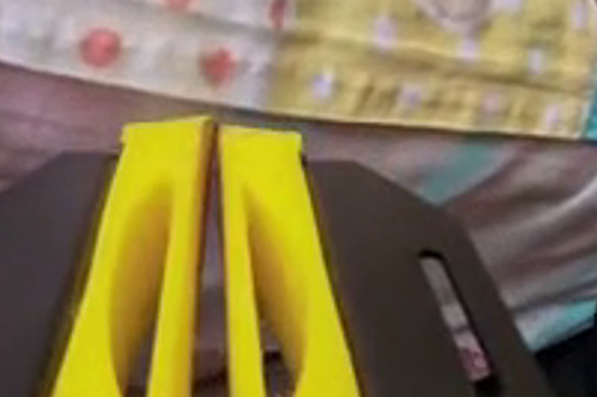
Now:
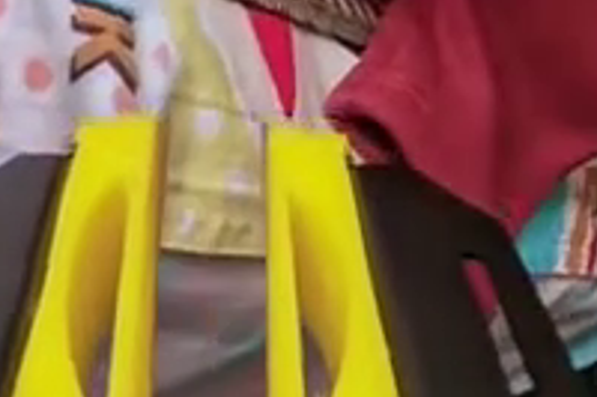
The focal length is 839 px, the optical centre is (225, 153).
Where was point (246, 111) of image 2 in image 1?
out of view
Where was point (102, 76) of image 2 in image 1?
out of view
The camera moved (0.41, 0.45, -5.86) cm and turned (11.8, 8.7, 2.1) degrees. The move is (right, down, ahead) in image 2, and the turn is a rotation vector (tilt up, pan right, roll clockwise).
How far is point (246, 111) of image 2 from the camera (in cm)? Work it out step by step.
Same point in image 1: out of view, so can't triangulate
Estimated depth ≈ 31.2 cm
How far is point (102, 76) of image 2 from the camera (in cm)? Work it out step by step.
Same point in image 1: out of view, so can't triangulate
Estimated depth ≈ 27.5 cm
